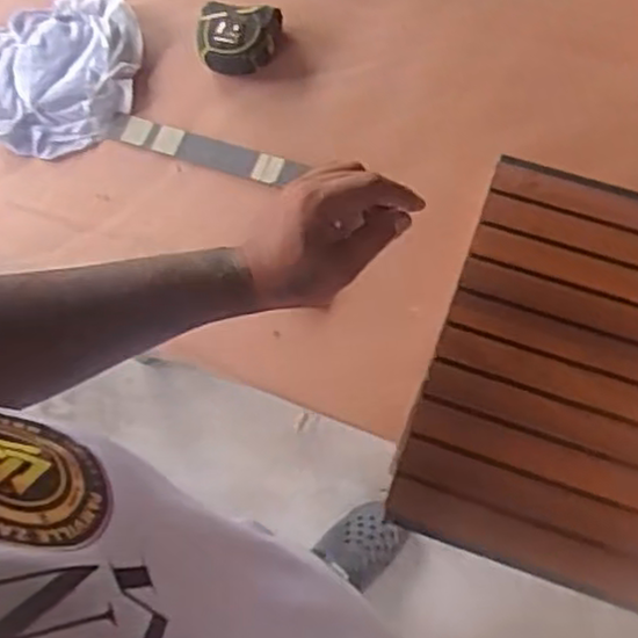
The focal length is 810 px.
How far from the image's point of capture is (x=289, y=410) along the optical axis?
1607 mm

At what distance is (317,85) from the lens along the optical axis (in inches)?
31.07

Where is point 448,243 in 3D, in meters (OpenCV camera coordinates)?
(0.113, -0.066, 0.702)

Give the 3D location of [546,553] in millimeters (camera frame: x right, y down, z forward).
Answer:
(165, 168, 595)

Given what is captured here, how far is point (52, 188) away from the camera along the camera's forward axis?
811 mm

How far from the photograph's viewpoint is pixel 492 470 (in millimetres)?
615

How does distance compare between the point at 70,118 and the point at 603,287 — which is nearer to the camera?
the point at 603,287

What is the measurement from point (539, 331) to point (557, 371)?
0.035 m

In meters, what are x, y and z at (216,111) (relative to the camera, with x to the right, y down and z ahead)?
(-0.100, -0.205, 0.805)

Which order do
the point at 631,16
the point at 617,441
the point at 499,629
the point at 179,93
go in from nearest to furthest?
the point at 617,441, the point at 631,16, the point at 179,93, the point at 499,629

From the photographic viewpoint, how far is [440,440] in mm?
629

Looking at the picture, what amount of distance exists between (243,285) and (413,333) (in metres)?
0.182

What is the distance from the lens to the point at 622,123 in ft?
2.238

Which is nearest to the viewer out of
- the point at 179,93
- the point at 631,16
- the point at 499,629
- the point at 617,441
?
the point at 617,441

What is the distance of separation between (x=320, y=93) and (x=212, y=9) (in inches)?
5.32

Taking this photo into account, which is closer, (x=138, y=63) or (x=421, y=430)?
(x=421, y=430)

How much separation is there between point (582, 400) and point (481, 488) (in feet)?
0.330

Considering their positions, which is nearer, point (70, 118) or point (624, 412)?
point (624, 412)

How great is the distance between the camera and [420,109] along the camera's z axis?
747mm

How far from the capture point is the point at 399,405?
71.0 centimetres

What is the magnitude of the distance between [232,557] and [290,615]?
4.1 cm

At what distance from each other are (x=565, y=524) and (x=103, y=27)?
64.2 cm

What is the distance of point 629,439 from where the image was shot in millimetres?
597
